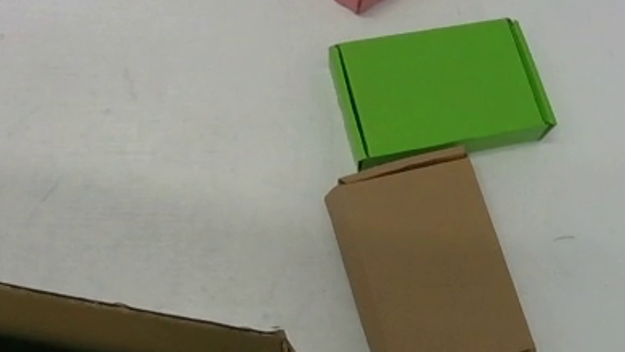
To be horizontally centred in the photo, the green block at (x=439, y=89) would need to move left.
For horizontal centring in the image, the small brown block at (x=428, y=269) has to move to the left.
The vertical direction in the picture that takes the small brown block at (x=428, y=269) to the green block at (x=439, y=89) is up.
